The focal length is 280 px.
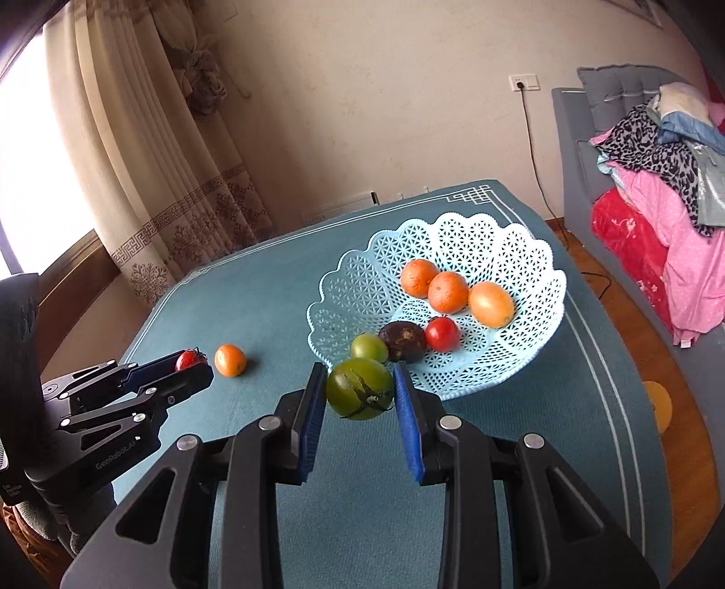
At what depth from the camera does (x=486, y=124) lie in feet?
3.603

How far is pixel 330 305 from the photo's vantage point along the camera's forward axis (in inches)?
10.35

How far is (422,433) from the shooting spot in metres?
0.074

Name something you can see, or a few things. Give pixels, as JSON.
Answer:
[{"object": "bright window", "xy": [31, 172]}, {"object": "grey sofa", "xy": [584, 150]}]

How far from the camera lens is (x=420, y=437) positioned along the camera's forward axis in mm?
73

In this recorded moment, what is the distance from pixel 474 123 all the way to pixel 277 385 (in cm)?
143.9

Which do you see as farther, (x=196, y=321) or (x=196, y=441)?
(x=196, y=321)

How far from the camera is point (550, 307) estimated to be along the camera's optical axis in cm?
17.0

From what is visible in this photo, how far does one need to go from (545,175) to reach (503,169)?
11.17 inches

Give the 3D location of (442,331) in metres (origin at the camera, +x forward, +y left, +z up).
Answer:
(0.212, -0.065, -0.025)

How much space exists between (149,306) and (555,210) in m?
2.022

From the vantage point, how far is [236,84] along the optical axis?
100.0cm

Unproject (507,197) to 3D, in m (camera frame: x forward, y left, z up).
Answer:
(0.392, -0.244, 0.169)

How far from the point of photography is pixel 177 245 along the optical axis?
0.757m

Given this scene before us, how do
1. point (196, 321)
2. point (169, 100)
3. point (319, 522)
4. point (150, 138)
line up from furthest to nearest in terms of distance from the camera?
1. point (169, 100)
2. point (150, 138)
3. point (196, 321)
4. point (319, 522)

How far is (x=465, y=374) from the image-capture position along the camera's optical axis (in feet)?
0.647

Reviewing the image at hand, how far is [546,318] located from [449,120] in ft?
4.384

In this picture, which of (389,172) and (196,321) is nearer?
(196,321)
